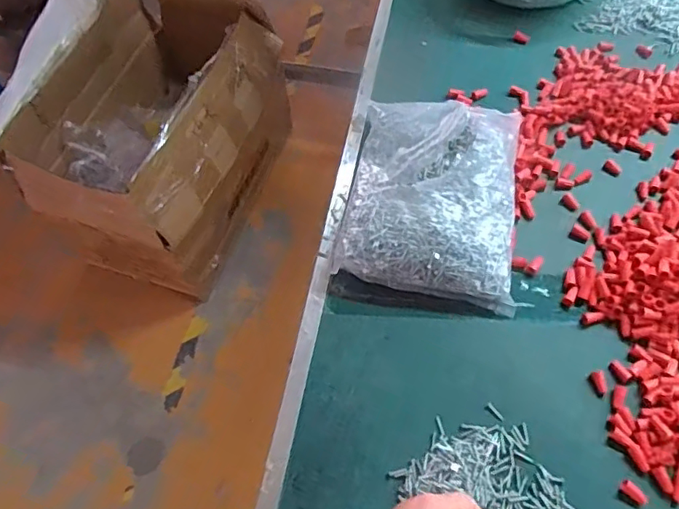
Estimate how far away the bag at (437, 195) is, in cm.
66.2
